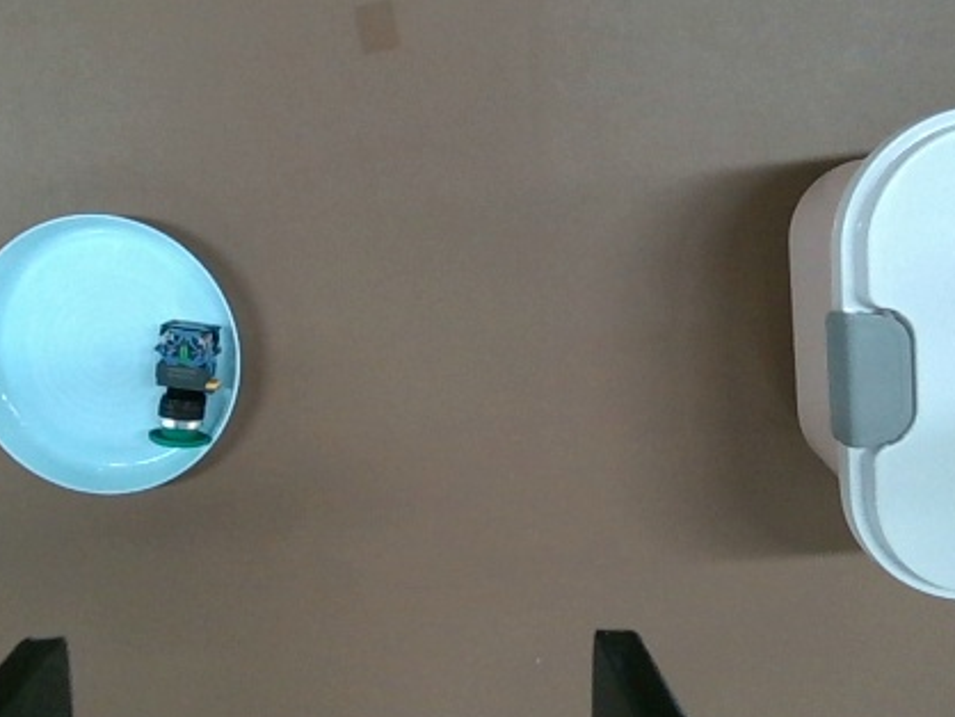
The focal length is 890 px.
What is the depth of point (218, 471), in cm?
59.6
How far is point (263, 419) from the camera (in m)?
0.588
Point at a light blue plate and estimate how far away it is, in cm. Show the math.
Location: (69, 307)
Edges: (101, 215), (101, 492)
Size in pixels = 492 - 215 = 277 px
True size ≈ 18.3 cm
Distance = focal length · true size / size in pixels = 890 · 18.3 / 277 = 58.8 cm
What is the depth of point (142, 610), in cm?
61.4
